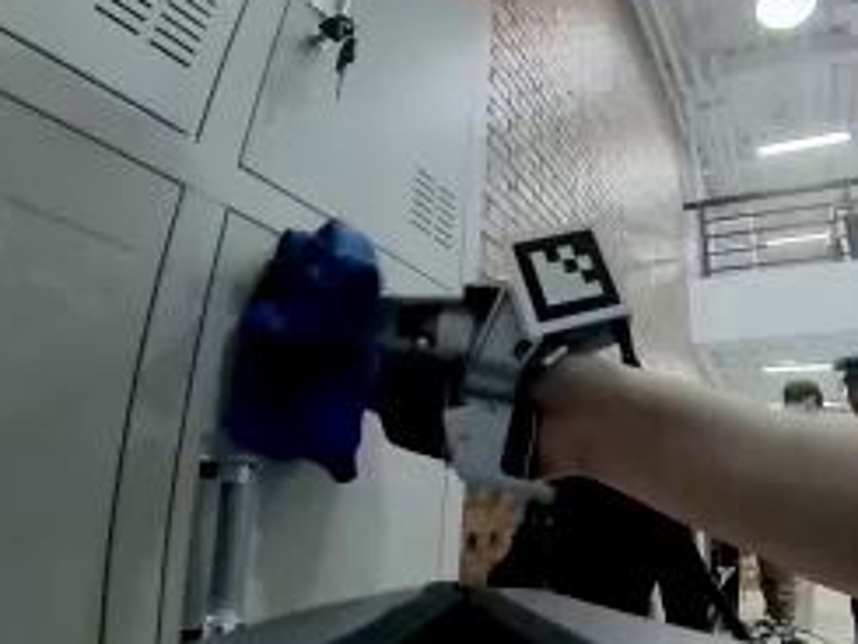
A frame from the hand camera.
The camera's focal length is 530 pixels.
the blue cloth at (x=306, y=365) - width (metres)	0.085
